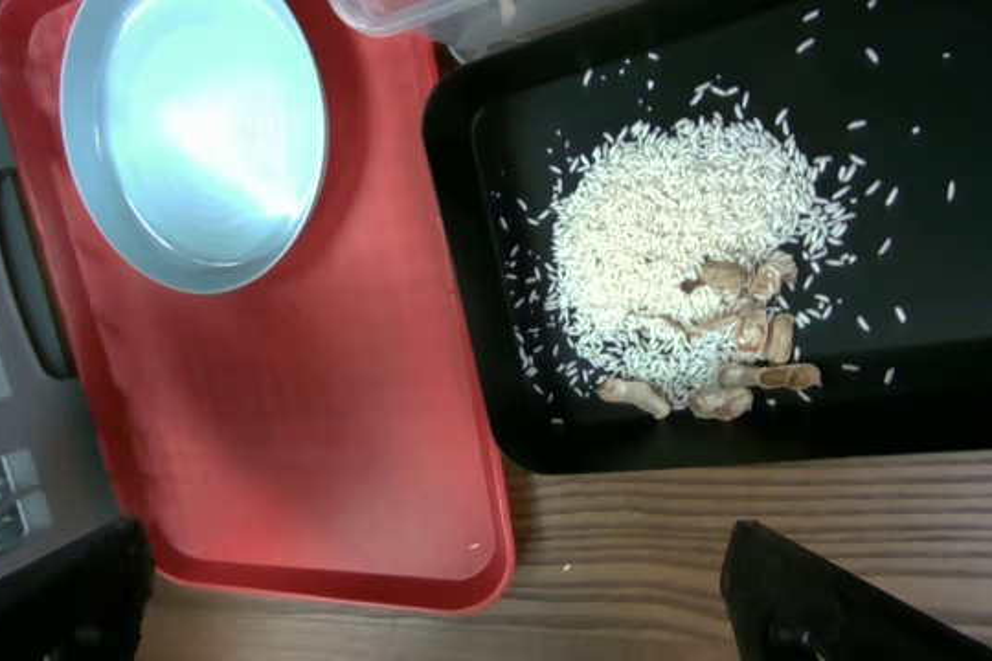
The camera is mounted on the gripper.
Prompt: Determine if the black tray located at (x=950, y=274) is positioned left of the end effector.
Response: no

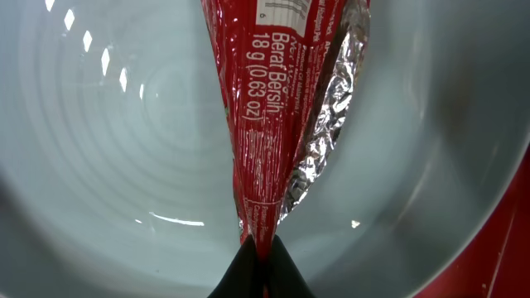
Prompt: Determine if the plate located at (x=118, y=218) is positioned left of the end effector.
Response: yes

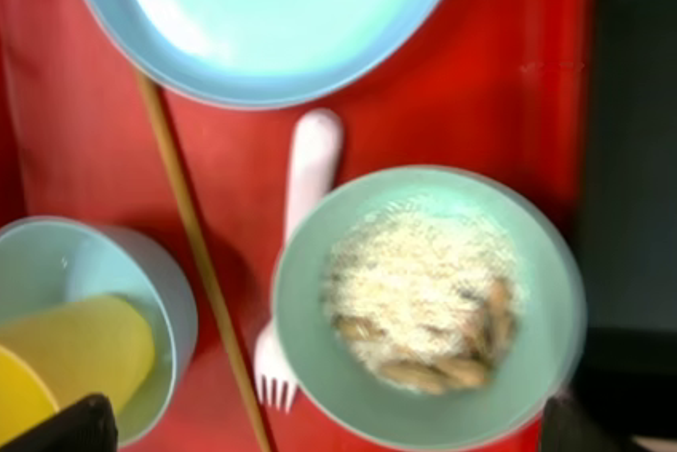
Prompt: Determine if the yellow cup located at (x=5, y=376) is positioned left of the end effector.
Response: yes

